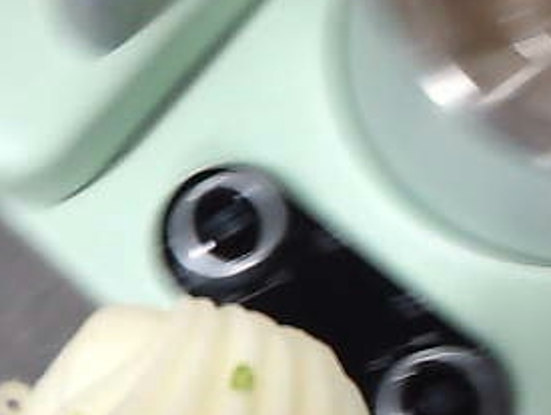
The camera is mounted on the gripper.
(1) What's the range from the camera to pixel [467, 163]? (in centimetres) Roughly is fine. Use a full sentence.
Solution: The estimated depth of pixel [467, 163] from the camera is 25 cm.
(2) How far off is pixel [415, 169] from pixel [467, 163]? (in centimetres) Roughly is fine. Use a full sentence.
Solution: The real-world distance between pixel [467, 163] and pixel [415, 169] is approximately 3 cm.
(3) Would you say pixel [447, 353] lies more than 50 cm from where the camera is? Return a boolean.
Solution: False
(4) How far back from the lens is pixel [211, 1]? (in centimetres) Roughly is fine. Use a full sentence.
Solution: From the lens, pixel [211, 1] is about 30 cm away.
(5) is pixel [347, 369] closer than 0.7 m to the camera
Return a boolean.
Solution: True
